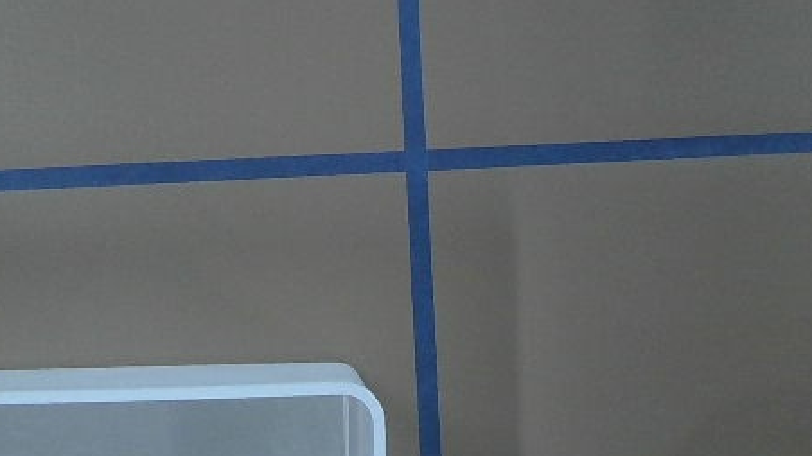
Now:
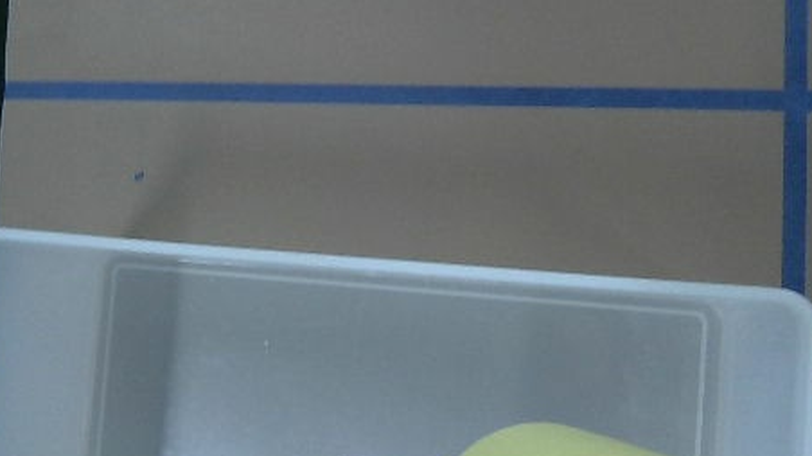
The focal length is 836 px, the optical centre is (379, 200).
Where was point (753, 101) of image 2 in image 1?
[377, 165]
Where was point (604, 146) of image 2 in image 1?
[239, 219]
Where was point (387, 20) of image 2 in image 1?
[5, 101]
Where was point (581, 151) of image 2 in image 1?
[216, 226]
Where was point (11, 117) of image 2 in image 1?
out of view
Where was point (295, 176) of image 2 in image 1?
out of view
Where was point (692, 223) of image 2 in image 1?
[329, 289]
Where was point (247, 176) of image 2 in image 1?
out of view
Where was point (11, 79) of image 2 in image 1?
out of view
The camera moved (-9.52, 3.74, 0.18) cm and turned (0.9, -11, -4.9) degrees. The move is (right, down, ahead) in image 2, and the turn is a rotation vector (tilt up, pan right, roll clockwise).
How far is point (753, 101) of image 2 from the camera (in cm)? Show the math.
Match in image 1: (377, 165)
Lens distortion: small
Without the rotation = (377, 165) rotated by (-0.9, 11, 4.9) degrees = (542, 185)
Parallax in x = 542 - 753 = -211 px
Pixels from centre = 542 - 379 = 163 px
Depth = (focal length × move right - pixels from centre × move ahead) / parallax = (836 × (-9.52) - 163 × 0.18) / (-211) = (-7958.72 - 29.34) / (-211) = -7988.06 / (-211) = 37.9 cm
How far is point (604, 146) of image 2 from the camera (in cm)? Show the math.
Match in image 1: (239, 219)
Lens distortion: small
Without the rotation = (239, 219) rotated by (-0.9, 11, 4.9) degrees = (399, 227)
Parallax in x = 399 - 604 = -205 px
Pixels from centre = 399 - 379 = 20 px
Depth = (focal length × move right - pixels from centre × move ahead) / parallax = (836 × (-9.52) - 20 × 0.18) / (-205) = (-7958.72 - 3.6) / (-205) = -7962.32 / (-205) = 38.8 cm
